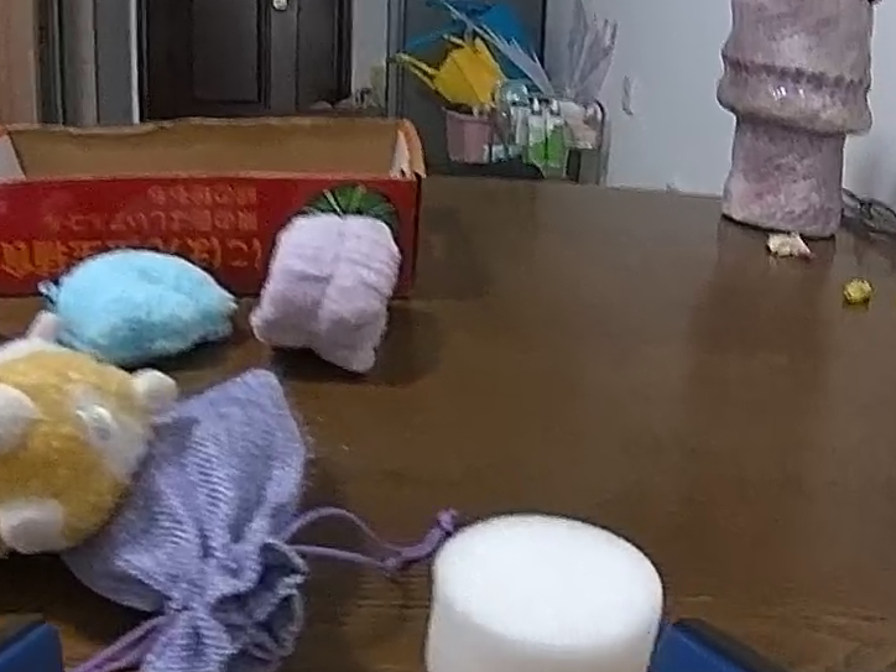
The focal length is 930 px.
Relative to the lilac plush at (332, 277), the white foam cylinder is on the right in the image.
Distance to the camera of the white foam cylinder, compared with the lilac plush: closer.
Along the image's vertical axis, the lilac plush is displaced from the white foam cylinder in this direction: up.
